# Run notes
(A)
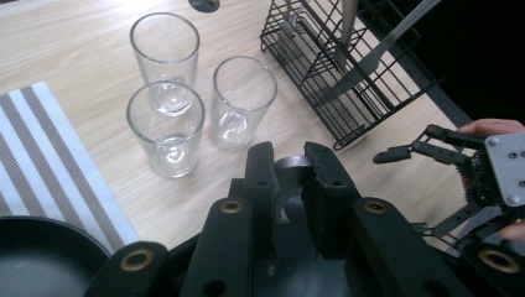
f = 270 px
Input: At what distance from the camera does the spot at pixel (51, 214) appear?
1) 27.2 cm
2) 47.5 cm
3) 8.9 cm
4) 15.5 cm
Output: 1
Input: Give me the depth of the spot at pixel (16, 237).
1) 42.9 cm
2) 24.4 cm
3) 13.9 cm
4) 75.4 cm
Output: 2
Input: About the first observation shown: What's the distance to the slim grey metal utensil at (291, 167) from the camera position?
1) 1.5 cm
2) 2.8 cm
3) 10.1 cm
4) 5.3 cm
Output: 3
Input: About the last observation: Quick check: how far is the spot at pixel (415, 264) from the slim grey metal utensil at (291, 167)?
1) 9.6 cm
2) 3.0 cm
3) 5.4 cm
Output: 3
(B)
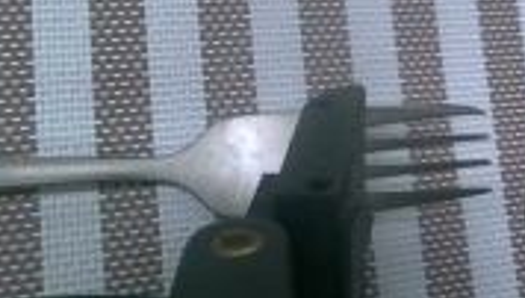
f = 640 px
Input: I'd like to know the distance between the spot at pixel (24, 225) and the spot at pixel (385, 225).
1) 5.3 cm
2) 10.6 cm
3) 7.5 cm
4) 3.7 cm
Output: 3
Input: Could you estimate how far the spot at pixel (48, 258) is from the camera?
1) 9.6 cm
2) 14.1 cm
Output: 2
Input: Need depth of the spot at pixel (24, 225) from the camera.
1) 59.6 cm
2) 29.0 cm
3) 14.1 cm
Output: 3
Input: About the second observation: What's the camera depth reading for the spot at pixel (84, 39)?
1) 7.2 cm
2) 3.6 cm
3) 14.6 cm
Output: 3
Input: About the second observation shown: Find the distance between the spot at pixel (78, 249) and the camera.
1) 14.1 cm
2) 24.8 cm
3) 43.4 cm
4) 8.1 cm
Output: 1
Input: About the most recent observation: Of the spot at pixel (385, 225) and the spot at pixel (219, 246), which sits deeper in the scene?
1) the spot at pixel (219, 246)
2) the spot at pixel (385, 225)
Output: 2
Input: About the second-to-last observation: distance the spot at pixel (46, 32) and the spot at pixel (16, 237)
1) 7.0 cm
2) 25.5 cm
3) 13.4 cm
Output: 2
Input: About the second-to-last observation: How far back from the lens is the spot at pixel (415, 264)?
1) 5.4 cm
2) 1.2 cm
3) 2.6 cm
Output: 1
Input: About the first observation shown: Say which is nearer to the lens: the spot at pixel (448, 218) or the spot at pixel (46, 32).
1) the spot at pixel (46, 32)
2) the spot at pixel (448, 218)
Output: 2
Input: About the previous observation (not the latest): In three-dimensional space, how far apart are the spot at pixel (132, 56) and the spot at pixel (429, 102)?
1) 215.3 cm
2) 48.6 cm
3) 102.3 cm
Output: 2
